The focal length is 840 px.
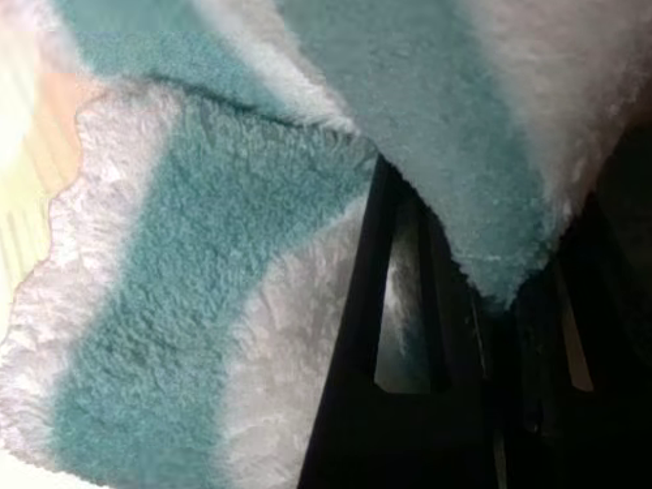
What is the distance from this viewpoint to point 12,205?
1.088 feet

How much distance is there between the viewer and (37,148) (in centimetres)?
32.0

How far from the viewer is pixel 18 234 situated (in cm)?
33.3

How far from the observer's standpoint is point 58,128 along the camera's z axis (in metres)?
0.31
